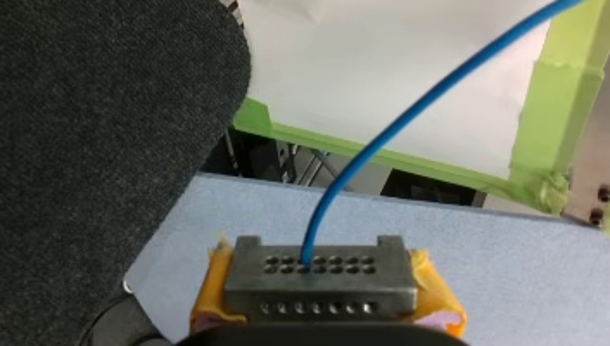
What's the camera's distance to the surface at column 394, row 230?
about 50.6 centimeters
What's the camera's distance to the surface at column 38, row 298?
about 36.1 centimeters
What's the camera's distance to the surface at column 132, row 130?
about 41.0 centimeters
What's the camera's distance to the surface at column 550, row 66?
about 35.2 centimeters
